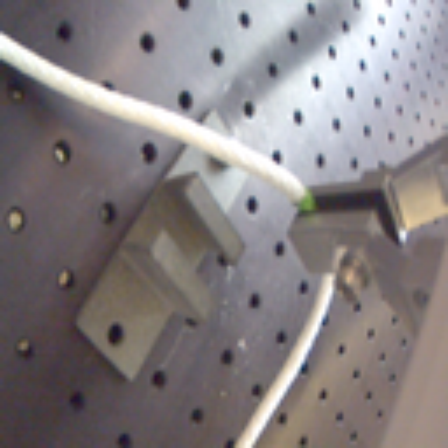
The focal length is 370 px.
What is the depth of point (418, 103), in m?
0.295
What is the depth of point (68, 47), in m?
0.124
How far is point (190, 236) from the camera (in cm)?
15.1
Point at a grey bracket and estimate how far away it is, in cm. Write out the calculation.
Position in the image: (152, 278)
Opposite edges: (121, 250), (210, 306)
Apparent size = sqrt((210 - 121)**2 + (306 - 250)**2) = 105 px
Real size ~ 3.8 cm
Depth = focal length * real size / apparent size = 370 * 3.8 / 105 = 13.4 cm
